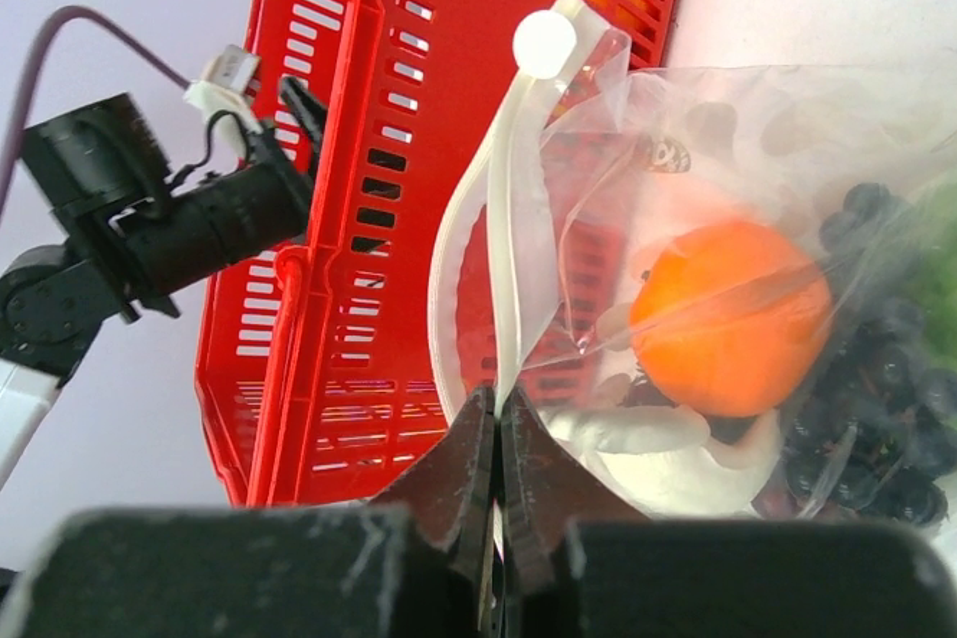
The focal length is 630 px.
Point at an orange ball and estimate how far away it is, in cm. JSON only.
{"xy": [728, 319], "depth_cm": 22.3}
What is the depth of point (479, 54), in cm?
34.2
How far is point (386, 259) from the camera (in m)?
0.32
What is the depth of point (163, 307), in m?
0.40
